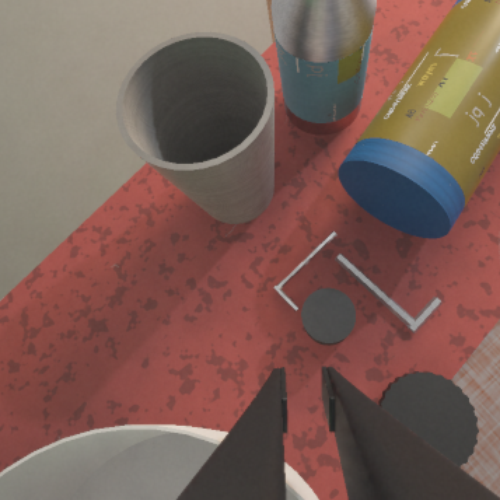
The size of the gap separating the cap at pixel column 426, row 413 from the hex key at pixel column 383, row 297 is 20 mm.
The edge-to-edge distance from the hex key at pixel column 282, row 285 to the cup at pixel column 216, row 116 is 41 mm.
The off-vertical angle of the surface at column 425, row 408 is 90°.
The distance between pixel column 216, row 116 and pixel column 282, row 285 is 108 mm.
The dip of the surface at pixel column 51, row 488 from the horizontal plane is 81°.
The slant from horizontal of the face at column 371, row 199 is 90°.
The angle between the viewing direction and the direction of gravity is 18°.
